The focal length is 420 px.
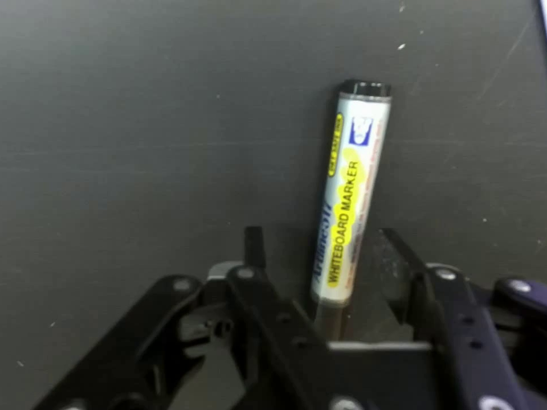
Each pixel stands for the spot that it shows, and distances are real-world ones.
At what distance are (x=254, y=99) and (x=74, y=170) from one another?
80mm

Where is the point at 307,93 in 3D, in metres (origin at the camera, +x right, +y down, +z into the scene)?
(0.013, -0.044, 0.166)

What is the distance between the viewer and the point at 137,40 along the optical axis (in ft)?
0.51

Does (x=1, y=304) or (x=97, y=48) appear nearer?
(x=97, y=48)

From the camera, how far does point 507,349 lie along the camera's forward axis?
12.1cm

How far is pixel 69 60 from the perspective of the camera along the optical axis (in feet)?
0.51

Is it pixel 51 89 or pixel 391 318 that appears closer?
pixel 51 89

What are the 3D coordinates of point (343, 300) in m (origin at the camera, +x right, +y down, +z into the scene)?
(0.030, 0.041, 0.181)

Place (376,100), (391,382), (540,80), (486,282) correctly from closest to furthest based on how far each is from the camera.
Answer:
(391,382) < (376,100) < (540,80) < (486,282)

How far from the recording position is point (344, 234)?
0.554 ft

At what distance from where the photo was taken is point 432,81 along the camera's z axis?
0.552 feet

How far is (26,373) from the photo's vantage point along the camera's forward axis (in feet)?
0.67

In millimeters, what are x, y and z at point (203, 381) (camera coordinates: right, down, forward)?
(-37, 91, 214)

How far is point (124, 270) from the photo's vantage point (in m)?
0.19

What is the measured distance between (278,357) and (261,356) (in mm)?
16

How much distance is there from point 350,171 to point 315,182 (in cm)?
2.3

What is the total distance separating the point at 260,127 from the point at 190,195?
41mm

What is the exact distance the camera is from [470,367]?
3.23 inches

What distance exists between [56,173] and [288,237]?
0.336ft

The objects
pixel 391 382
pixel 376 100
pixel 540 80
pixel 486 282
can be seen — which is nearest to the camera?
pixel 391 382

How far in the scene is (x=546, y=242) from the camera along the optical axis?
19.8cm

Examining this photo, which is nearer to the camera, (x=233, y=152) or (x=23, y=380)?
(x=233, y=152)

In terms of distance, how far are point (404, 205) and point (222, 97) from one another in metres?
0.09
